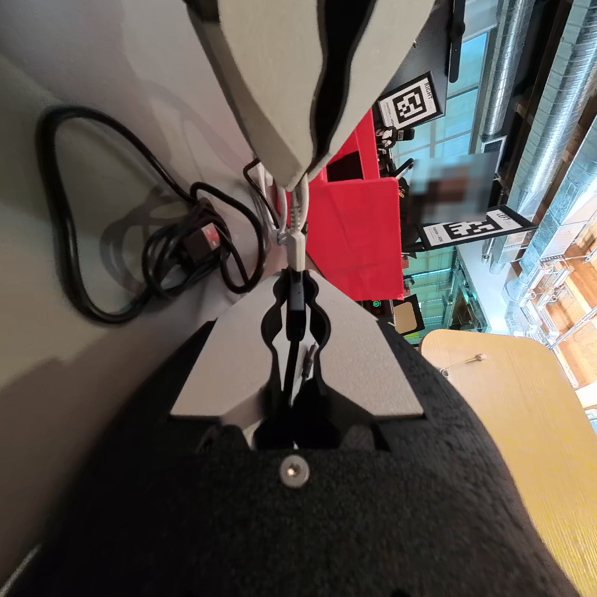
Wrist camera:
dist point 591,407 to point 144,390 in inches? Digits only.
203
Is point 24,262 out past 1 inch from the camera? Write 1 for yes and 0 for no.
1
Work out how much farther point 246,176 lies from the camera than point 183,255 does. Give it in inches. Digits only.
3
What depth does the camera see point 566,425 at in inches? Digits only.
14
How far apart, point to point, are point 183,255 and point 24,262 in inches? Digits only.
2
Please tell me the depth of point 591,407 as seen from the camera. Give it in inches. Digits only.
127
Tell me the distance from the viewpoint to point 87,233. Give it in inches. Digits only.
3
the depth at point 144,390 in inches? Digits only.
3
